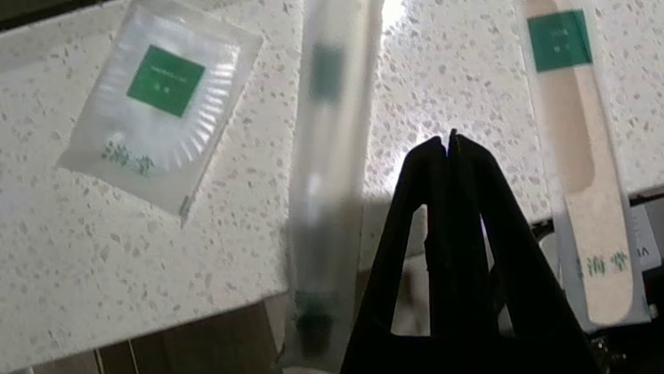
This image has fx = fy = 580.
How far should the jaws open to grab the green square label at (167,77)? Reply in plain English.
About 0.029 meters.
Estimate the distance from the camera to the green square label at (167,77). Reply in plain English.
Somewhere near 0.280 meters.
